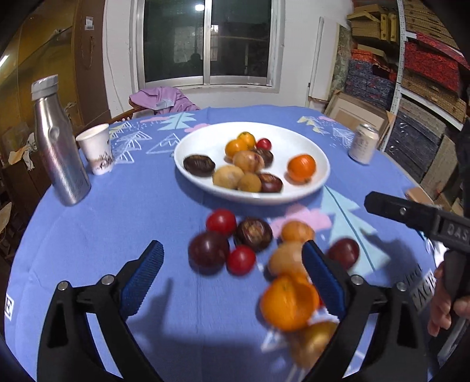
Is the dark plum too wide for a parallel gripper with a 3 inches stroke? Return a boolean.
Answer:
false
If the dark plum near (208, 249) marks the destination, how far should the small red tomato near (241, 259) travel left/right, up/down and forward/back as the camera sees it? In inches, please. Use signs: + is left and up and forward.
Answer:
[1.1, 0.4, -0.2]
